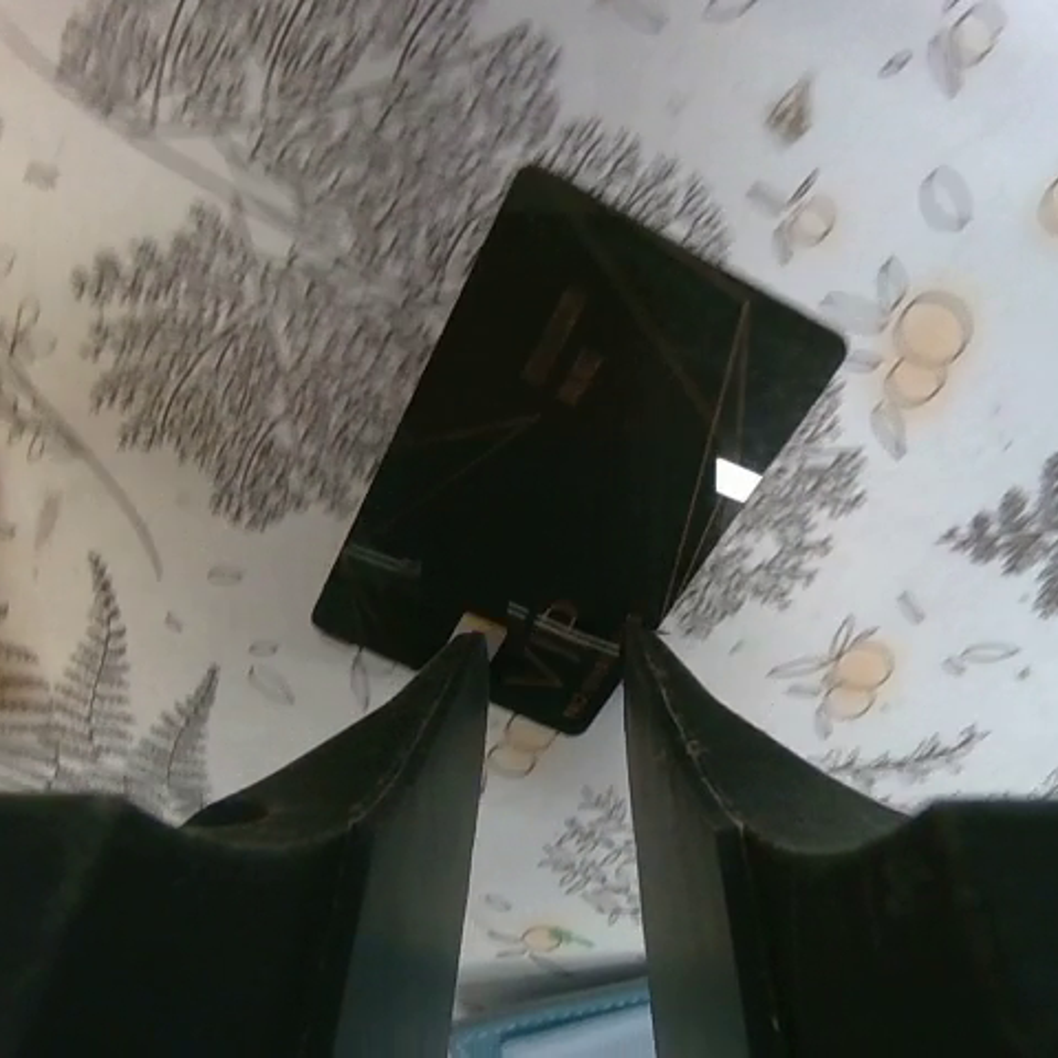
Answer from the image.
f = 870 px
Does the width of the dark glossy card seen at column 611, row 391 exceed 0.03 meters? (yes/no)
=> yes
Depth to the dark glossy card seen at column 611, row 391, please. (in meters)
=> 0.130 meters
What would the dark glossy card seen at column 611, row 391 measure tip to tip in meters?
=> 0.076 meters
